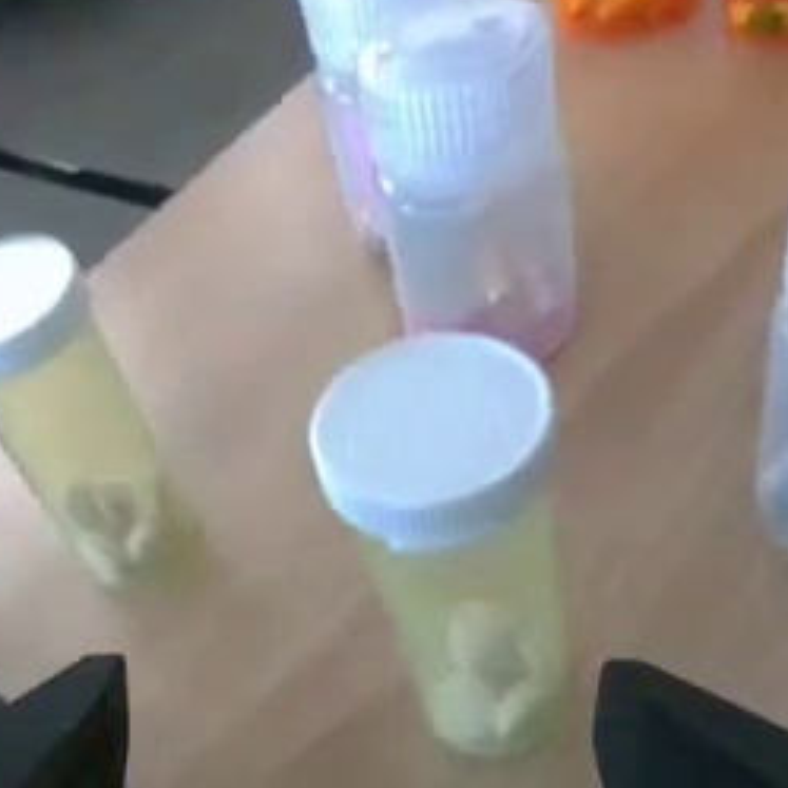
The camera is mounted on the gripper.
**If the camera were centred on the white cap at 431,422 and should pan to centre the yellow-green medicine bottle at 4,327, which pan direction would be an error, left or right?
(a) right
(b) left**
(a)

**If the arm must grab whichever item is horizontally nearer the left edge of the image, which does it take, the white cap at 431,422 or the yellow-green medicine bottle at 4,327?
(a) the yellow-green medicine bottle
(b) the white cap**
(a)

